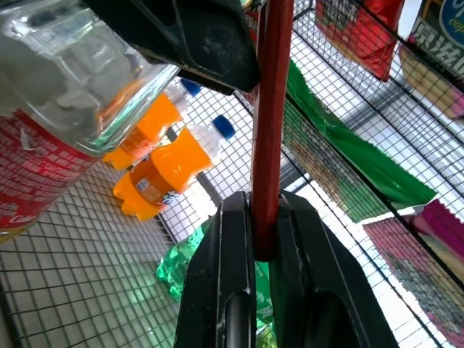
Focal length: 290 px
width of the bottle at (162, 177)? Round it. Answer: 6 cm
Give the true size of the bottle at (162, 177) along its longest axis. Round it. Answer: I'd guess 16 cm.
